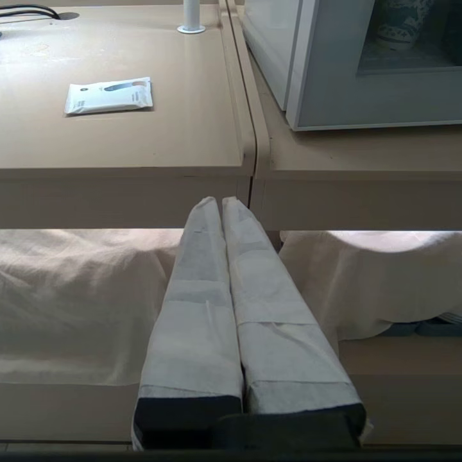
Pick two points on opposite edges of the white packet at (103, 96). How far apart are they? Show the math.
True size ≈ 12.3 cm
Edges: (67, 100), (150, 92)
Size in pixels = √((150 − 67)² + (100 − 92)²) = 83 px
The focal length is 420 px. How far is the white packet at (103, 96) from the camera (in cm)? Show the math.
Distance from the camera = focal length × true size / size in pixels = 420 × 12.3 / 83 = 62.2 cm
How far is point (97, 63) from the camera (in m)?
0.727
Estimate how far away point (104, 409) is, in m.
0.962
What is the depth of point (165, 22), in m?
0.890
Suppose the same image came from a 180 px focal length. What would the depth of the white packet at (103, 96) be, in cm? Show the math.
Distance from the camera = focal length × true size / size in pixels = 180 × 12.3 / 83 = 26.7 cm
